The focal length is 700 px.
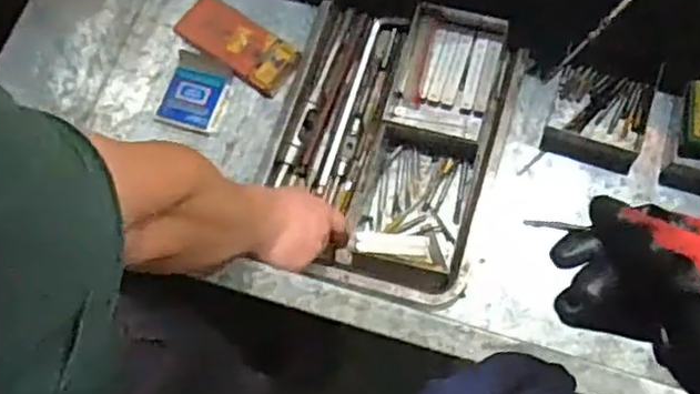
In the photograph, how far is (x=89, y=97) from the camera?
2.851 feet

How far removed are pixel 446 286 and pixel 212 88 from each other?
0.36 meters

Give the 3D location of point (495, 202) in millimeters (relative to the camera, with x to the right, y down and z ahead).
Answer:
(165, 6, 781)

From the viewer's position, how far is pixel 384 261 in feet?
2.55

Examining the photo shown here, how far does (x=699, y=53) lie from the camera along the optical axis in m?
0.77

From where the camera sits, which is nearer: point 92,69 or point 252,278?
point 252,278

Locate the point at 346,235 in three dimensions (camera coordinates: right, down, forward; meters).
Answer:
(0.000, 0.040, 0.756)

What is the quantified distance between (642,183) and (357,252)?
0.33 meters

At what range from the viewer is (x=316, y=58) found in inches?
33.09

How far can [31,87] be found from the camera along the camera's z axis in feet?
2.55

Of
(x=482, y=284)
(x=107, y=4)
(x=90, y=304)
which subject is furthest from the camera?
(x=107, y=4)

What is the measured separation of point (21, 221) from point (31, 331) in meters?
0.05

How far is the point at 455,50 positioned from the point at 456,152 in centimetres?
13.4

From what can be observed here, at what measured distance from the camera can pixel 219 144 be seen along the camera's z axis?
0.84 metres

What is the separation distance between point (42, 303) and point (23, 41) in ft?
1.80

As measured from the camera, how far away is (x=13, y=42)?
0.75m

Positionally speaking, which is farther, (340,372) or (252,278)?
(340,372)

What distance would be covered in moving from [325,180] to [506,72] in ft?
0.79

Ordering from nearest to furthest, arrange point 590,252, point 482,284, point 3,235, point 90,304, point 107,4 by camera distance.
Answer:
point 3,235 → point 90,304 → point 590,252 → point 482,284 → point 107,4

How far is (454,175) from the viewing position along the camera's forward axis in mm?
782

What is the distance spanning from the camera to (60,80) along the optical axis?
0.82m

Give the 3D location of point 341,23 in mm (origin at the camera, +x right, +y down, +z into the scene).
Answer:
(-8, -208, 848)

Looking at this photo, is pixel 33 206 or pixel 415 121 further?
pixel 415 121
